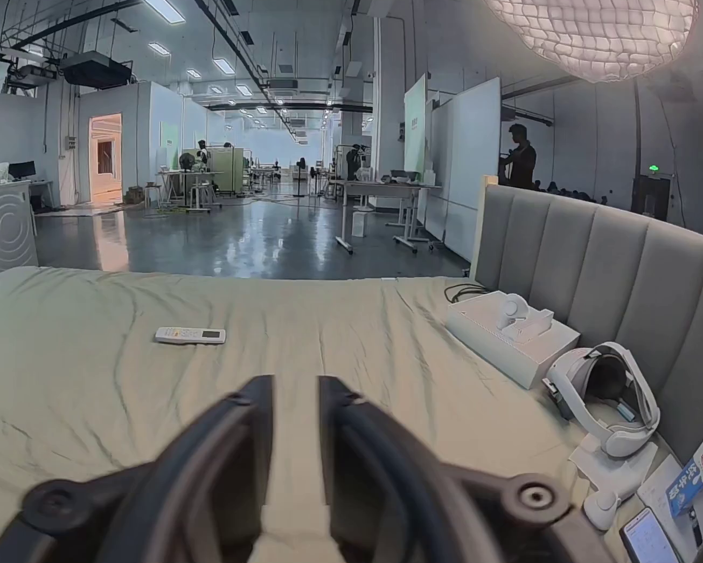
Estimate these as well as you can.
As far as I can tell, point (74, 221) is three hundred eighty-seven centimetres from the camera.
Of point (137, 281) and point (506, 408), the more remote from the camera is point (137, 281).
The z-distance from the camera to point (408, 270) is two hundred eighty-four centimetres.
Relative to the camera, point (264, 69) sits at a depth of six hundred twenty-two centimetres.
The range from the camera to point (43, 88) is three hundred forty-three centimetres.
The depth at point (133, 125) is five hundred ten centimetres.
